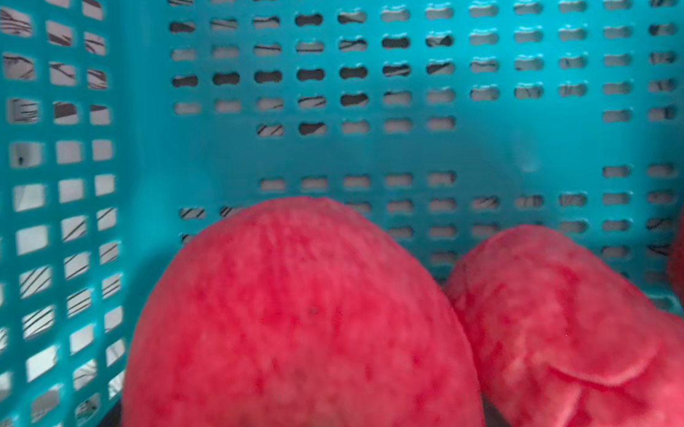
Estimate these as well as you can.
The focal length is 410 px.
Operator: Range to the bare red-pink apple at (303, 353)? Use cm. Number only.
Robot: 6.2
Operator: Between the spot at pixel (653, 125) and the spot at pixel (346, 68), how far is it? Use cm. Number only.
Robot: 10.7
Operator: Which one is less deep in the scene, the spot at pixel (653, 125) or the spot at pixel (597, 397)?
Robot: spot at pixel (597, 397)
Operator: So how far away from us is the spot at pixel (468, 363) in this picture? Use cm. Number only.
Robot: 7.5
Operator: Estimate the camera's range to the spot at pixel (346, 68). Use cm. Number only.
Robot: 14.1
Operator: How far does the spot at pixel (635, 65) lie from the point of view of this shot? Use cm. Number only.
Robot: 14.5
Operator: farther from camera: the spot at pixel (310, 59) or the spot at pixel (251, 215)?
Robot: spot at pixel (310, 59)
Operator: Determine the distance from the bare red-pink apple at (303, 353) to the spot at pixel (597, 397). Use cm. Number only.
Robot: 6.2
